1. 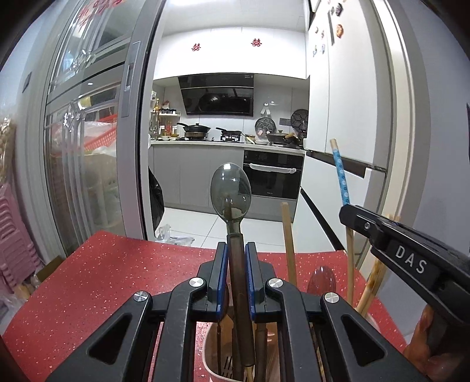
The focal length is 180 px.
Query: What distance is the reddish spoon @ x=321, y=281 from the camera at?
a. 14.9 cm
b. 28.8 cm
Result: a
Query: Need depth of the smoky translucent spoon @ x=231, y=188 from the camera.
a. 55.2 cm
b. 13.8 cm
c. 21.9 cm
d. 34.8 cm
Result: b
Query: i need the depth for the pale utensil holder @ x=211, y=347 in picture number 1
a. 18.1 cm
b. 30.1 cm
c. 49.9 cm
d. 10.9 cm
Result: d
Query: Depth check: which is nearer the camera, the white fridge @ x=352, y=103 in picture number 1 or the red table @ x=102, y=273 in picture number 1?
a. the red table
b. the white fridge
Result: a
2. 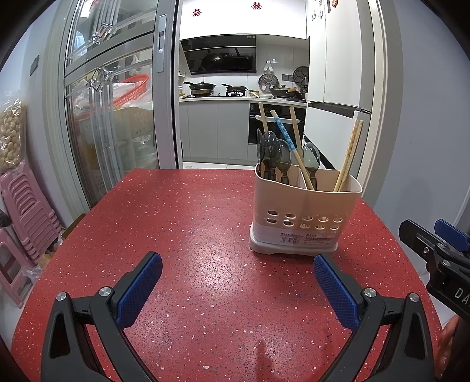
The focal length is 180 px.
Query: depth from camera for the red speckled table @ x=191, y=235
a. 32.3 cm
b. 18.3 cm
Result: a
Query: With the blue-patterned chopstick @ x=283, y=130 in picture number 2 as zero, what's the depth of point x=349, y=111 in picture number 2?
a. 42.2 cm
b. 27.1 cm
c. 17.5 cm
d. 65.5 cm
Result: b
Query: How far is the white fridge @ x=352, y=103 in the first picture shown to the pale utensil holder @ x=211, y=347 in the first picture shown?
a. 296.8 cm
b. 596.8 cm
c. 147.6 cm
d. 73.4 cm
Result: d
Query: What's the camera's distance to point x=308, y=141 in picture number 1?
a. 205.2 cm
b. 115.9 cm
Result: b
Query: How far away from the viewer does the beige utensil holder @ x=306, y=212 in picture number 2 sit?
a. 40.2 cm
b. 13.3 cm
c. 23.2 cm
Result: c
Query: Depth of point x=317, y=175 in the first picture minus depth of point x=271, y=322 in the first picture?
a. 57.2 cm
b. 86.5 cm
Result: b
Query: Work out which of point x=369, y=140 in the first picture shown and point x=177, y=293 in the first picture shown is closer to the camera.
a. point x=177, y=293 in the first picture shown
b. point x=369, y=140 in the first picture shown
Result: a
